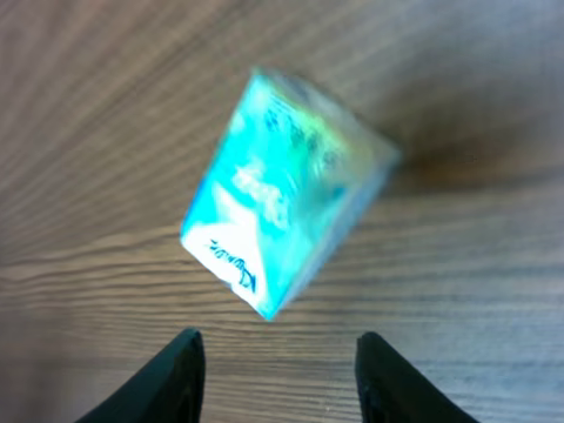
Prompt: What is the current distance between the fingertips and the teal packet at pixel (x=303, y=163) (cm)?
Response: Around 5.3 cm

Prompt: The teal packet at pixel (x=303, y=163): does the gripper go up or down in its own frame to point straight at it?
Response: Up

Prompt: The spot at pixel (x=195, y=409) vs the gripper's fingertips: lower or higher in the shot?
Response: Lower

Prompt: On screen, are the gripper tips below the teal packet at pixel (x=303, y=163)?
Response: Yes

